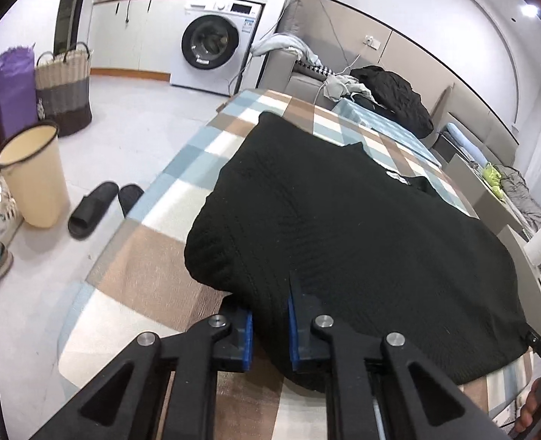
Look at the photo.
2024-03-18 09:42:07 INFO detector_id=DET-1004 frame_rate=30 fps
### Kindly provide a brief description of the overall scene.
The photograph shows an indoor room in which a dark piece of fabric lies across a surface with a checked pattern, with black gripper fingers in the foreground. A washing machine stands in the background, and a pair of black slippers, a bin and a basket rest on the pale floor to the left. Seating with items placed on it is visible behind the surface.

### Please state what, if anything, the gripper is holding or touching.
The gripper is touching a piece of dark fabric.

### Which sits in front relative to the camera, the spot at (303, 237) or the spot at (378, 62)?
the spot at (303, 237)

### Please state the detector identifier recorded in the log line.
The detector identifier recorded in the log line is DET-1004.

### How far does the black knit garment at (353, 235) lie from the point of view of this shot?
0.20 metres

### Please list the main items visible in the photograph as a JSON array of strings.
["dark fabric", "checked surface", "black gripper fingers", "washing machine", "beige bin", "woven basket", "black slippers", "sofa"]

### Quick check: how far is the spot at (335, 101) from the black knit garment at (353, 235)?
1.68 metres

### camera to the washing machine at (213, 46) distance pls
1.72 metres

